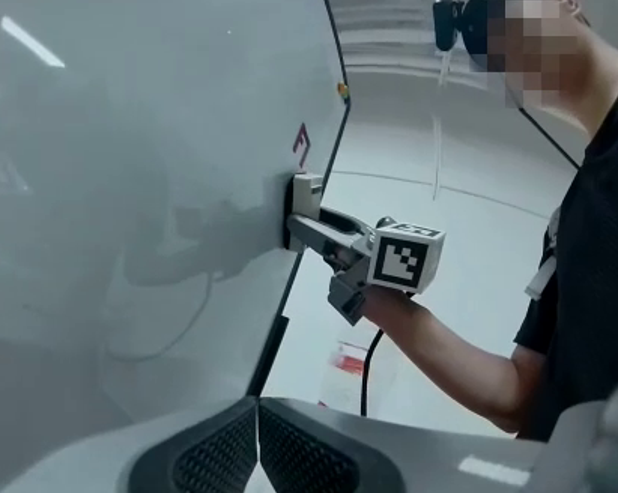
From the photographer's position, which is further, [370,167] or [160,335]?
[370,167]

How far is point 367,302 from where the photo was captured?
30.7 cm

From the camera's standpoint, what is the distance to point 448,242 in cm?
129.1

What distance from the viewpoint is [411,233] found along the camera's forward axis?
25.5cm

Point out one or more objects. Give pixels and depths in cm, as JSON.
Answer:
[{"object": "eraser", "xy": [305, 197], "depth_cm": 32.6}]

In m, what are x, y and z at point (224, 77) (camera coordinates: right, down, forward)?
(-0.071, -0.165, 0.188)

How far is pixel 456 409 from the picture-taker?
82.7cm

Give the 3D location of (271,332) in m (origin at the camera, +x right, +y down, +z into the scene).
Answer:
(-0.065, 0.156, 0.385)

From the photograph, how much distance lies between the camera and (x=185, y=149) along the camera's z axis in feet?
0.54

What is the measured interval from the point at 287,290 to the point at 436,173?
152.1cm

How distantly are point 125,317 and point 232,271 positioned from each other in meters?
0.13

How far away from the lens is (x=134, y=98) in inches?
4.55

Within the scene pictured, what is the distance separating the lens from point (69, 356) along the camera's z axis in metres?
0.08

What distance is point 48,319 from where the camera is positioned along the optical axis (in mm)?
73

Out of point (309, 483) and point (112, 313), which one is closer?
point (309, 483)

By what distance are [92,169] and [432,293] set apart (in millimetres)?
1378

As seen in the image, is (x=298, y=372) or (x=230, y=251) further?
(x=298, y=372)

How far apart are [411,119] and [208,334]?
2123 millimetres
